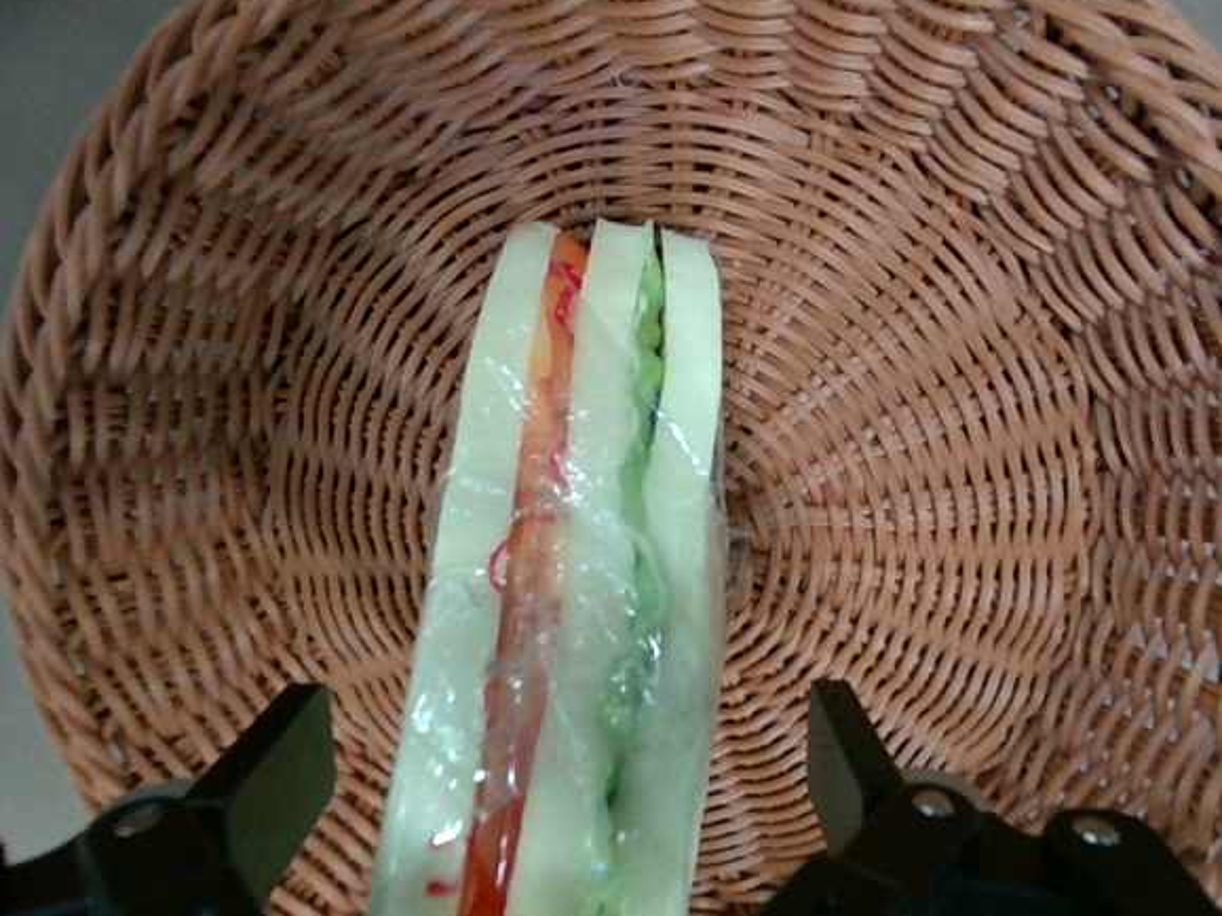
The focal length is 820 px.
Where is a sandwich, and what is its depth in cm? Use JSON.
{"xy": [566, 805], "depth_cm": 11.6}
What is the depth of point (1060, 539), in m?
0.203
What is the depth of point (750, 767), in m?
0.225
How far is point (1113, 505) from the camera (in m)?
0.197
